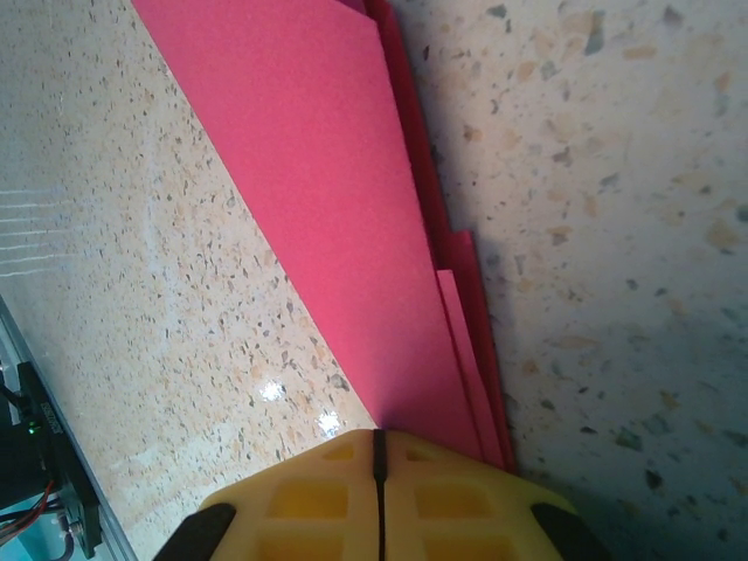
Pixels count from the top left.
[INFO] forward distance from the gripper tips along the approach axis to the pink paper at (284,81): 1.1 inches
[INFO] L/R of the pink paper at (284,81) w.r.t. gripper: Left
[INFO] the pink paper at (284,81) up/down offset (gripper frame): Up 2.7 inches
